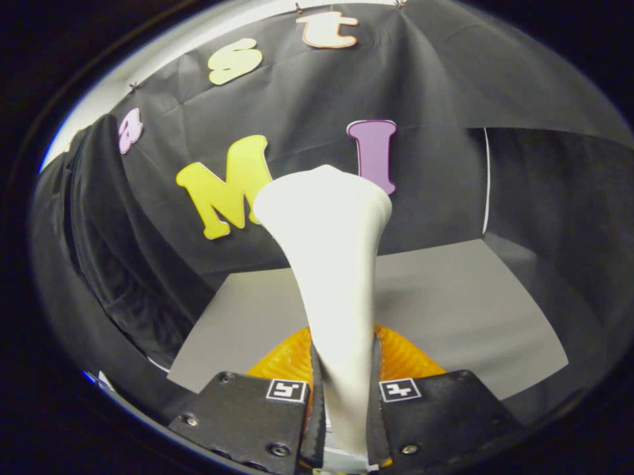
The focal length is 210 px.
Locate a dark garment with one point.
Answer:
(98,224)

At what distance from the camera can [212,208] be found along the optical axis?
2.127 feet

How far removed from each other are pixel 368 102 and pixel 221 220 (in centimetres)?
63.3

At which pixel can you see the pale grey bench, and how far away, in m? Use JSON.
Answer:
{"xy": [468, 310], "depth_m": 0.185}

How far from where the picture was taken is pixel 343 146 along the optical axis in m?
0.572

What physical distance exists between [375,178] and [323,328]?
61.0cm

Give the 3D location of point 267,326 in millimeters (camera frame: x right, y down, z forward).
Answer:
(-74, 142, 271)

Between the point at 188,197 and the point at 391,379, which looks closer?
the point at 391,379

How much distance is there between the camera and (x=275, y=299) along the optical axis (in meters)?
0.326

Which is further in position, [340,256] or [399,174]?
[399,174]

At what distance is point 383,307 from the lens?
243mm

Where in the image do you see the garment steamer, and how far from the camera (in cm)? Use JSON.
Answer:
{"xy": [333, 264], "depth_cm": 12.1}

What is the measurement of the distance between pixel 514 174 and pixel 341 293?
0.659 meters

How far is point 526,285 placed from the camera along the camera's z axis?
40.2 centimetres

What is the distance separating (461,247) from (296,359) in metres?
0.328

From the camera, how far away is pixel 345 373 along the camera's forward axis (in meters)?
0.091

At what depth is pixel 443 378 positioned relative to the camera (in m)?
0.055

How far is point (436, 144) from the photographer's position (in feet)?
1.687

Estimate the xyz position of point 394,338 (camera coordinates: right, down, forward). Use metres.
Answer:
(0.044, 0.069, 0.107)

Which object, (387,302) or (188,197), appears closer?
(387,302)
